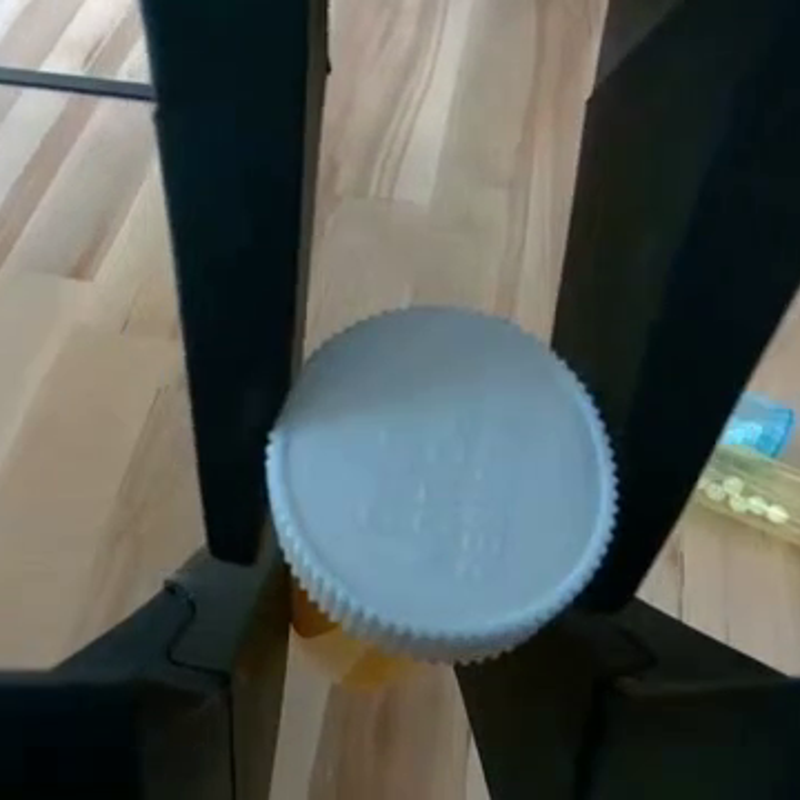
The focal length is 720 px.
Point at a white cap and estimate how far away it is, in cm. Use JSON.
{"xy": [441, 490], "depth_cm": 6.4}
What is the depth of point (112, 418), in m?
0.27
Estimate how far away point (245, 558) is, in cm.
7.6
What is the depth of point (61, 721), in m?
0.03
